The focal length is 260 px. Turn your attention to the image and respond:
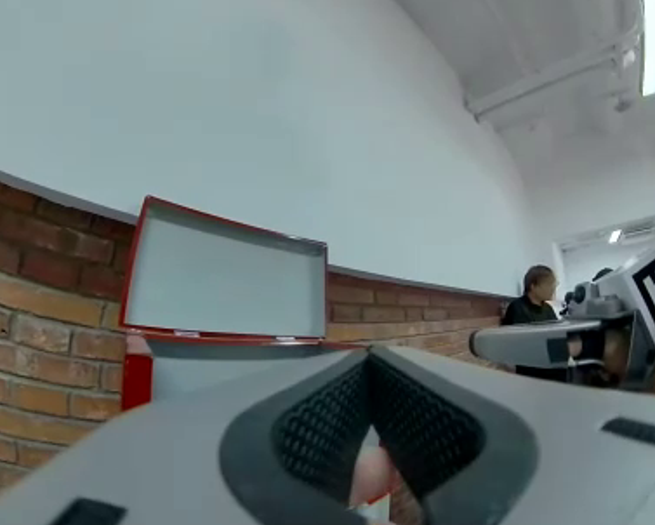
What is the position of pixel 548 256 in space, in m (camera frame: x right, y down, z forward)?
(2.489, 0.019, 2.375)

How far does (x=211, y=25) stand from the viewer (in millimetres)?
436

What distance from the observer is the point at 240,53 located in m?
0.484

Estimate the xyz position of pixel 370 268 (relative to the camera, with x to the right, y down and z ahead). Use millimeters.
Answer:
(114, 18, 693)

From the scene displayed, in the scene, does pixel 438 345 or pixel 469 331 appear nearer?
pixel 438 345

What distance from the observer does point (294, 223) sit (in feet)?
1.825

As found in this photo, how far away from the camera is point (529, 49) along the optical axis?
4.140ft

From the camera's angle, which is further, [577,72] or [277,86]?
[577,72]

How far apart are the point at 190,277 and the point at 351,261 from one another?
369mm

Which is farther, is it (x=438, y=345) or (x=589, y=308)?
(x=438, y=345)

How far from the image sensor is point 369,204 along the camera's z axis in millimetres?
712

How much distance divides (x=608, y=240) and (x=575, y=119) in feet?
14.037

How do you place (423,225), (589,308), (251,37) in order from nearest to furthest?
(589,308), (251,37), (423,225)

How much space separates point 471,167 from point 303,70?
1201 mm

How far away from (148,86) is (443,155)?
1169 mm

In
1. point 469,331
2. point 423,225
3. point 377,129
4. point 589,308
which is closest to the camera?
point 589,308

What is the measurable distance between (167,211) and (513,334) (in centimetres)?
48.3

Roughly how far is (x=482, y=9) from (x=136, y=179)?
6.691 feet

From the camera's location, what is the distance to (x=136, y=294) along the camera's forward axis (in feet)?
1.188

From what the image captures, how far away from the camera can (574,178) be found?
84.56 inches

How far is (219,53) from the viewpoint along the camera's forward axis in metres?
0.454

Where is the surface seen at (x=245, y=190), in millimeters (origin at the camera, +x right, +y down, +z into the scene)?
(-161, -135, 491)

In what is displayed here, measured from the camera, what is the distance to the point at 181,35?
15.69 inches
